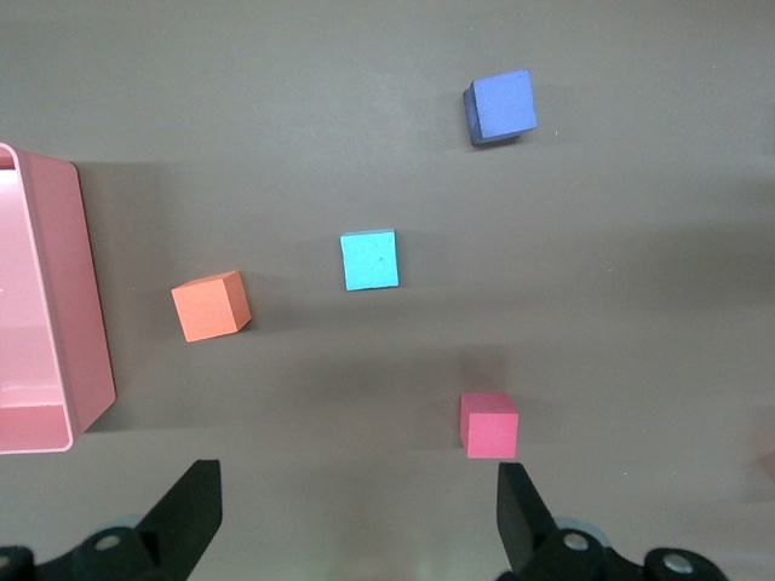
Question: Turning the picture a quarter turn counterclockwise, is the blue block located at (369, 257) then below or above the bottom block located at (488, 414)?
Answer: Below.

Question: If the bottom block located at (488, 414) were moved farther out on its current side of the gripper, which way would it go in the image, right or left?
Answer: Right.

